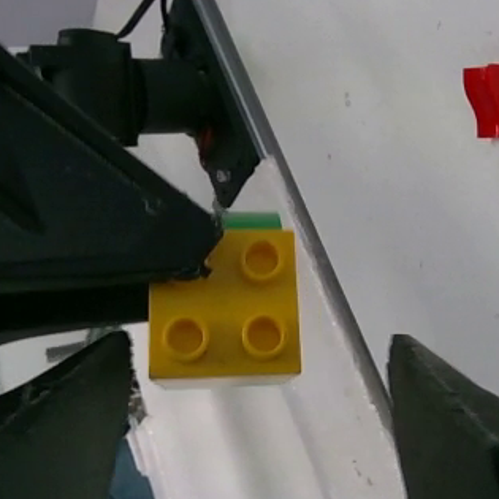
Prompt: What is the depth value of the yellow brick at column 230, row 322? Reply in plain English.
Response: I'd estimate 0.127 m.

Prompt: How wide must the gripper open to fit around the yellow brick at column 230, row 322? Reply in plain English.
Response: My estimate is 0.030 m.

